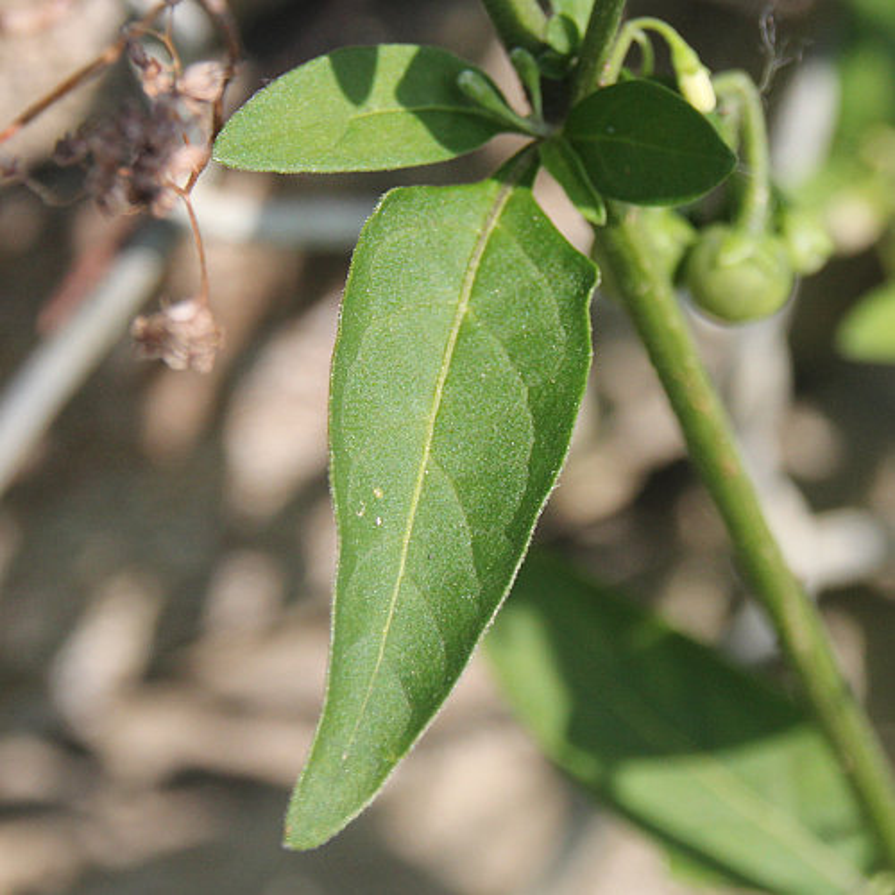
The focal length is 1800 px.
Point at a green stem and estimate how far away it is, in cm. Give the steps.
Location: (750, 149)
Opposite edges: (740, 72), (761, 231)
Apparent size = √((761 − 740)² + (231 − 72)²) = 160 px
Actual size ≈ 1.0 cm
Depth = focal length × actual size / apparent size = 1800 × 1.0 / 160 = 11.2 cm
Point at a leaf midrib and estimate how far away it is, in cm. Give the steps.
Location: (428, 444)
Opposite edges: (348, 756), (503, 187)
Apparent size = √((503 − 348)² + (756 − 187)²) = 590 px
Actual size ≈ 3.2 cm
Depth = focal length × actual size / apparent size = 1800 × 3.2 / 590 = 9.8 cm
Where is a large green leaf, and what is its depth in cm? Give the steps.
Location: (437, 460)
Opposite edges: (319, 842), (496, 181)
Apparent size = √((496 − 319)² + (842 − 181)²) = 684 px
Actual size ≈ 3.6 cm
Depth = focal length × actual size / apparent size = 1800 × 3.6 / 684 = 9.5 cm
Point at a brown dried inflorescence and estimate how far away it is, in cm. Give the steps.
Location: (149, 138)
Opposite edges: (95, 201), (212, 63)
Apparent size = √((212 − 95)² + (201 − 63)²) = 181 px
Actual size ≈ 1.1 cm
Depth = focal length × actual size / apparent size = 1800 × 1.1 / 181 = 10.9 cm
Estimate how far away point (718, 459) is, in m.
0.111
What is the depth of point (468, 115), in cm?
10.2
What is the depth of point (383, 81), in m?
0.100
